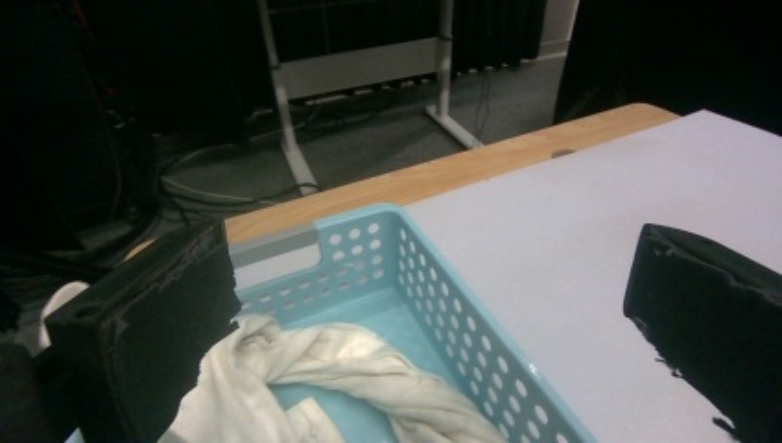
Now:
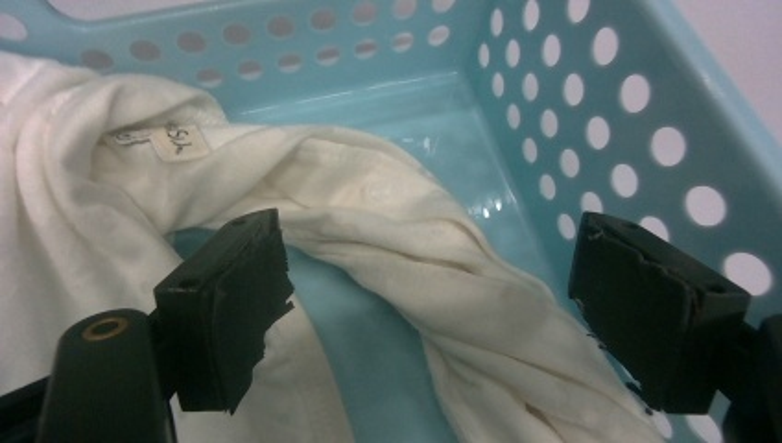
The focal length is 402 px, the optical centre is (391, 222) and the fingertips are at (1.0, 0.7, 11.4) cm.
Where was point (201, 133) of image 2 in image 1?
[276, 335]
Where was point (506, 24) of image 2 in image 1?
[405, 267]
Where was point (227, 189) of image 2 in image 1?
[289, 358]
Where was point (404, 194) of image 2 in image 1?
[370, 348]
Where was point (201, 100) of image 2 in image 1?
[272, 322]
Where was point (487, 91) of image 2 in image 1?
[406, 295]
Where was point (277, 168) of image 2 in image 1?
[310, 345]
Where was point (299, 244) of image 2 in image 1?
[325, 383]
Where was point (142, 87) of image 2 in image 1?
[249, 317]
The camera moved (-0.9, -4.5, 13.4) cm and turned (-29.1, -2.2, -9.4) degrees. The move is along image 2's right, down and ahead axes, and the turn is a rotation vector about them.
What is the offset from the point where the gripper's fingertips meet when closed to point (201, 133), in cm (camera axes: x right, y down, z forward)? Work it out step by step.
Match in image 1: (276, 335)
Lens distortion: small
Without the rotation = (276, 335) rotated by (29.1, 2.2, 9.4) degrees = (293, 108)
Parallax in x = 293 - 201 = 92 px
Pixels from centre = 293 - 391 = -98 px
Depth = (focal length * move right - pixels from centre * move ahead) / parallax = (402 * (-0.9) - (-98) * 13.4) / 92 = (-361.8 - (-1313.2)) / 92 = 951.4 / 92 = 10.3 cm
Right of the camera = (x - centre x) * depth / focal length = (201 - 391) * 10.3 / 402 = -4.9 cm
Down from the camera = (y - centre y) * depth / focal length = (133 - 222) * 10.3 / 402 = -2.3 cm
From the fingertips = (right, down, depth) - fingertips = (-4.9, -2.3, 10.3) - (1.0, 0.7, 11.4) = (-5.9, -3.0, -1.1) cm
Between the fingers? no
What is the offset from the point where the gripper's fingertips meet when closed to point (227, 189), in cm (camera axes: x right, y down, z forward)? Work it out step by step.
Match in image 1: (289, 358)
Lens distortion: small
Without the rotation = (289, 358) rotated by (29.1, 2.2, 9.4) degrees = (305, 132)
Parallax in x = 305 - 227 = 78 px
Pixels from centre = 305 - 391 = -86 px
Depth = (focal length * move right - pixels from centre * move ahead) / parallax = (402 * (-0.9) - (-86) * 13.4) / 78 = (-361.8 - (-1152.4)) / 78 = 790.6 / 78 = 10.1 cm
Right of the camera = (x - centre x) * depth / focal length = (227 - 391) * 10.1 / 402 = -4.1 cm
Down from the camera = (y - centre y) * depth / focal length = (189 - 222) * 10.1 / 402 = -0.8 cm
From the fingertips = (right, down, depth) - fingertips = (-4.1, -0.8, 10.1) - (1.0, 0.7, 11.4) = (-5.1, -1.5, -1.3) cm
Between the fingers? no
